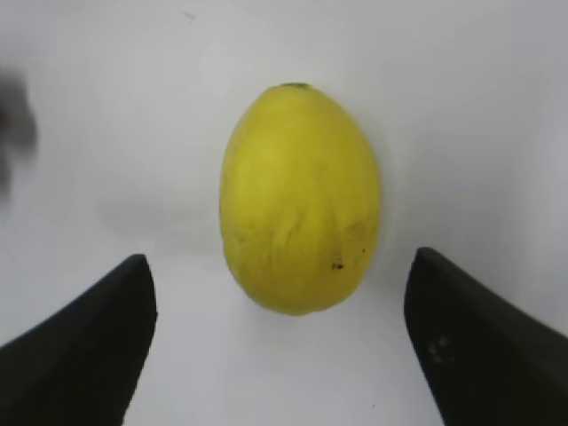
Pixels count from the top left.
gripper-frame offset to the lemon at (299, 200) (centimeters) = right 1, then up 2, then forward 1
